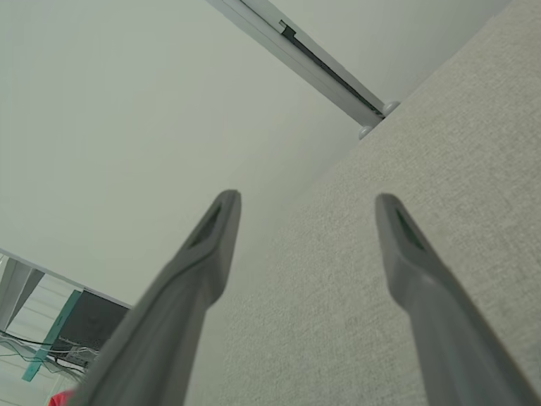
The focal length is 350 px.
Query: Tell me the distance between the camera and the point at <113, 101>. Roughly is fine. Use a full sentence.
Result: From the lens, the point at <113, 101> is about 29 inches away.
Query: From the point at <397, 333>, how far is the point at <113, 101>? Roughly is fine. Use a full sentence.
Result: The real-world distance between the point at <397, 333> and the point at <113, 101> is approximately 29 inches.
Query: Need the closer of the point at <30, 231> and the point at <397, 333> to the camera. Use a full sentence.
Result: Checking the point at <30, 231> against the point at <397, 333>, the one with less depth is the point at <397, 333>.
Query: Quick check: how far is the point at <341, 199> from the point at <294, 22>? Roughly is fine. Use a full sentence.
Result: The distance of the point at <341, 199> from the point at <294, 22> is about 16 inches.
Query: So is the point at <77, 341> further from the camera than 40 inches, would you say?
Result: Yes.
